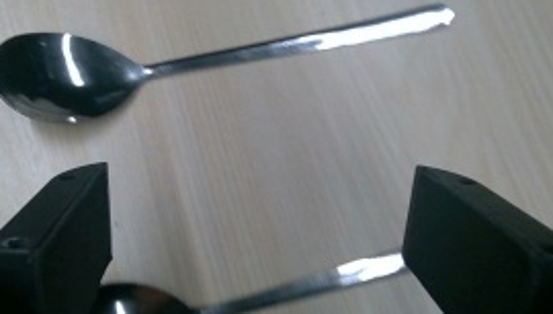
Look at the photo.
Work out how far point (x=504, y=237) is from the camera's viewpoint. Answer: Maybe 76 millimeters.
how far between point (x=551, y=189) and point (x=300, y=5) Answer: Somewhere around 129 millimeters.
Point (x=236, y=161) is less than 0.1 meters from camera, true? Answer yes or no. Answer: No.
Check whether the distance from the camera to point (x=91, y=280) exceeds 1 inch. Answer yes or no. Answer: Yes.
